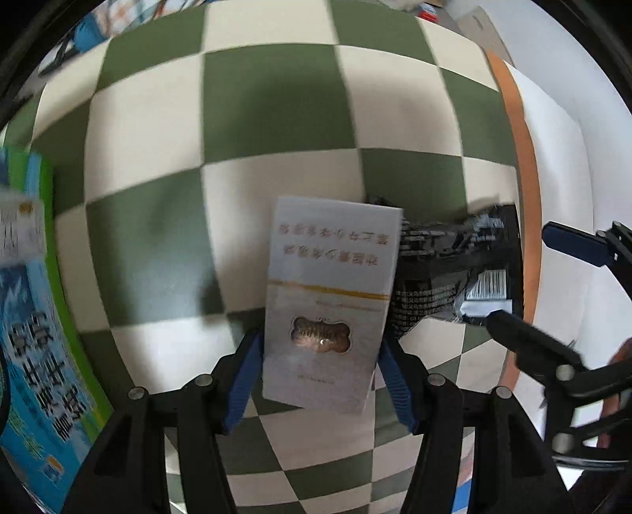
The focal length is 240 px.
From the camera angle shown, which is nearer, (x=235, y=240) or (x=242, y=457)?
(x=235, y=240)

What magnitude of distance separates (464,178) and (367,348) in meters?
0.141

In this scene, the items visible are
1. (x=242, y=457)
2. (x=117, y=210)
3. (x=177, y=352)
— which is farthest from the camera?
(x=242, y=457)

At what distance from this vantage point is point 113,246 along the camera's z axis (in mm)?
106

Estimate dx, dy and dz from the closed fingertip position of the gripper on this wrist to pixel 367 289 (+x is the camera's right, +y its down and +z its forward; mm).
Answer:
(27, -24, 1)

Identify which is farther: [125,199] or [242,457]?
[242,457]

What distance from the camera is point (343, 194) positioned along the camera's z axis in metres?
0.133

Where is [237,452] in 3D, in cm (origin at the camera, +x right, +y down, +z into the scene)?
(-6.8, 15.4, 15.3)

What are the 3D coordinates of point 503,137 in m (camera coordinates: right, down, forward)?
(0.176, -0.125, 0.154)

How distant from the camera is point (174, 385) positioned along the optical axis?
13.1 centimetres

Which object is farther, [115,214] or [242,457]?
[242,457]

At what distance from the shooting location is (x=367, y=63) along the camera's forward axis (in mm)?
118

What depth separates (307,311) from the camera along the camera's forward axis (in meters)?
0.137

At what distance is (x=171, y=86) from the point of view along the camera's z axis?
0.312 ft

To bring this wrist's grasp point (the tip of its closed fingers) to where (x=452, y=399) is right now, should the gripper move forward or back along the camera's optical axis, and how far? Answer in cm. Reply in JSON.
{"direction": "back", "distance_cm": 6.0}

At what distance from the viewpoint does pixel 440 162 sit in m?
0.143

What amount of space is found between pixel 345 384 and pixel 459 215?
14.2 centimetres

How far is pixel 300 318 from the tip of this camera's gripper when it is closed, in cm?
1.4

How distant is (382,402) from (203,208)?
0.187m

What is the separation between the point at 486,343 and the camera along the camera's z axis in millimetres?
192

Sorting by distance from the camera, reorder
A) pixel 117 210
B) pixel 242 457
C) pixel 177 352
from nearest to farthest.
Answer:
pixel 117 210 < pixel 177 352 < pixel 242 457

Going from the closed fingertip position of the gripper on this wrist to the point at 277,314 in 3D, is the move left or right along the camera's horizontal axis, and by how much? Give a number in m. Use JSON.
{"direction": "left", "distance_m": 0.023}

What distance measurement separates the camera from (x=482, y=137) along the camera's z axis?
0.486 feet

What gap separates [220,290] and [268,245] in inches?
1.46

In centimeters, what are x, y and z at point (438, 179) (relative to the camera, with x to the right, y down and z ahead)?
(8.3, -6.2, 14.5)

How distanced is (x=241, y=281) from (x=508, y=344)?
0.485 ft

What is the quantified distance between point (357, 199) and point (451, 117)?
11.0cm
